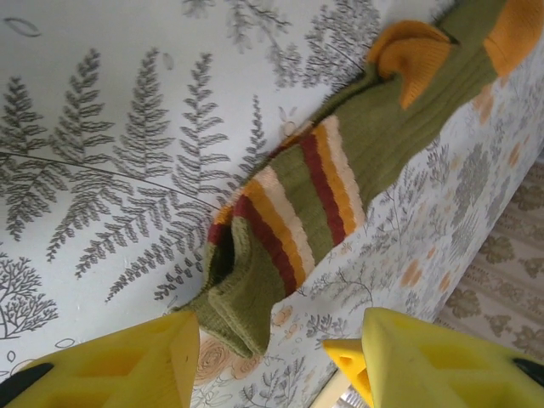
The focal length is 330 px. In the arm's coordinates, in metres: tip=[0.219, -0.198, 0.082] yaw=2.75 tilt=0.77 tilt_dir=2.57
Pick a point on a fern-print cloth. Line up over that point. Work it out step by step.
Fern-print cloth: pixel (134, 122)
Where the gripper would land: (164, 224)
Gap right in the picture ≈ -0.001 m
Gap up in the picture ≈ 0.044 m
Picture right, in the arm's axes = (cos(yaw), sin(yaw)) = (cos(2.75), sin(2.75)) = (-0.924, 0.382)
Picture up, in the arm's axes = (-sin(yaw), cos(yaw)) = (-0.382, -0.924)
Move = gap right × picture right + gap up × picture up = -0.001 × (-0.924, 0.382) + 0.044 × (-0.382, -0.924) = (-0.016, -0.041) m
Goal = tip + move = (0.219, -0.198) + (-0.016, -0.041) = (0.203, -0.239) m
Length of the move = √((-0.016)² + (-0.041)²) = 0.044 m
Lined up already (within 0.02 m)? 0.044 ≥ 0.02, so no
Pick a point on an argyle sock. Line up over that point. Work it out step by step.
Argyle sock: pixel (308, 197)
Where the gripper would land: (164, 224)
Gap right in the picture ≈ 0.075 m
Gap up in the picture ≈ -0.014 m (as if seen from straight overhead; perspective puts the point's pixel above the landing spot)
Picture right, in the arm's axes = (cos(yaw), sin(yaw)) = (cos(2.75), sin(2.75)) = (-0.924, 0.382)
Picture up, in the arm's axes = (-sin(yaw), cos(yaw)) = (-0.382, -0.924)
Move = gap right × picture right + gap up × picture up = 0.075 × (-0.924, 0.382) + (-0.014) × (-0.382, -0.924) = (-0.064, 0.042) m
Goal = tip + move = (0.219, -0.198) + (-0.064, 0.042) = (0.155, -0.156) m
Length of the move = √((-0.064)² + 0.042²) = 0.077 m
Lined up already (within 0.02 m)? 0.077 ≥ 0.02, so no
